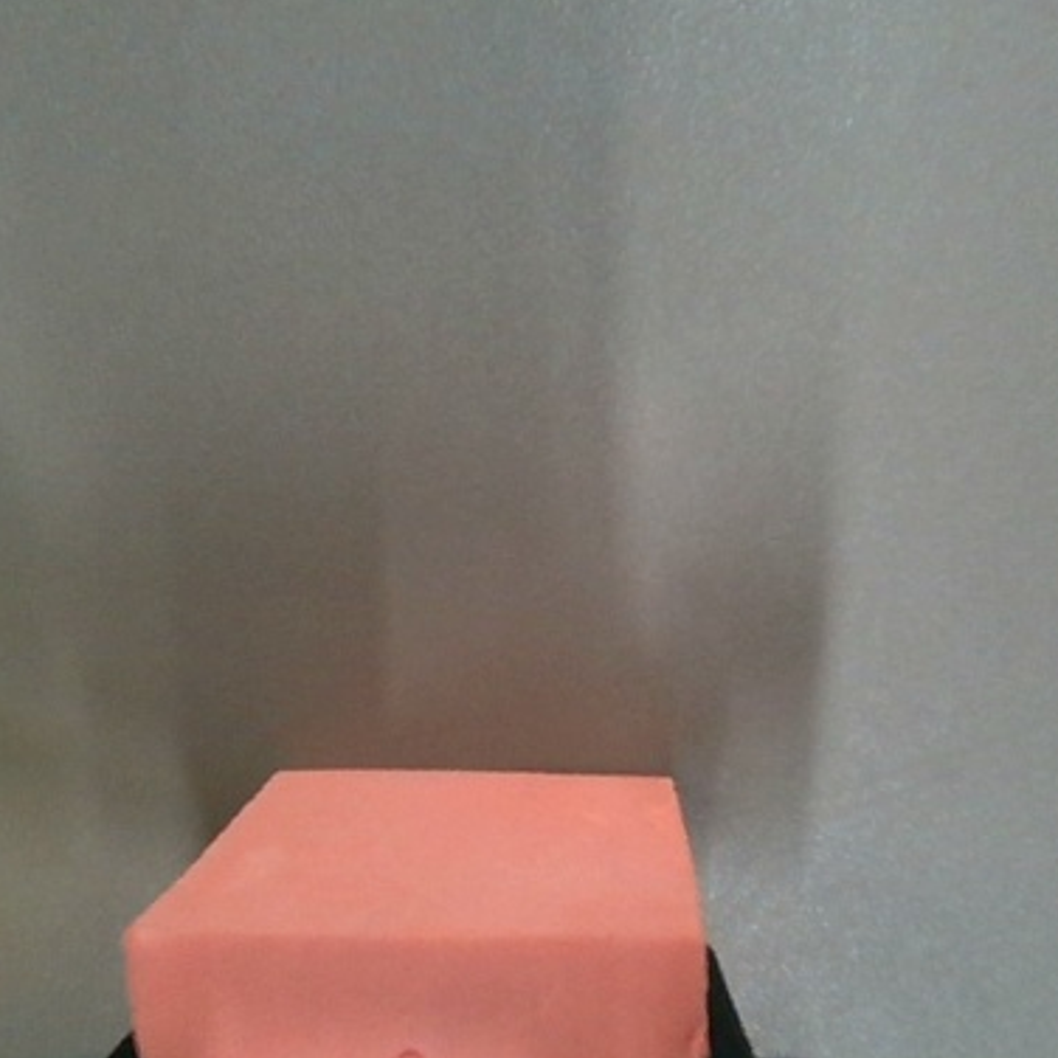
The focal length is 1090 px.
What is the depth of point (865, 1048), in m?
0.176
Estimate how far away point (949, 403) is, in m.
0.155
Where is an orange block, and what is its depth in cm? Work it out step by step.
Pixel: (417, 991)
Edge pixels: (136, 1028), (704, 1028)
Span in pixels = 704 - 136 = 568 px
Actual span ≈ 6.0 cm
Distance = focal length · actual span / span in pixels = 1090 · 6.0 / 568 = 11.5 cm
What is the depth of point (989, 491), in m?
0.157
